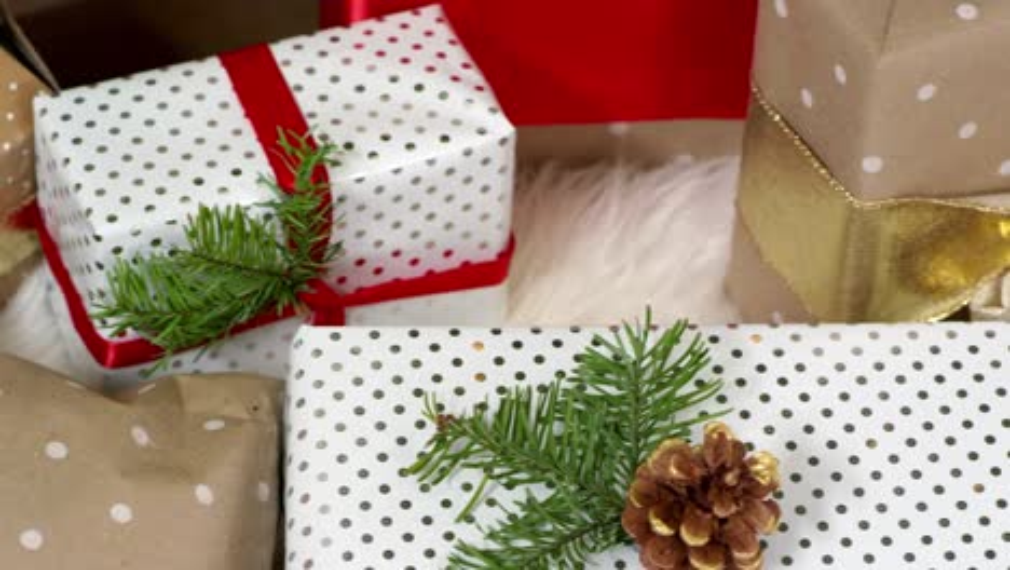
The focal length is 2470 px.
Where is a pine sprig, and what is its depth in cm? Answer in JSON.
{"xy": [227, 262], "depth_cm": 115.8}
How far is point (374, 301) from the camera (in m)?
1.24
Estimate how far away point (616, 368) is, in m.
1.08
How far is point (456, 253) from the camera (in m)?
1.24
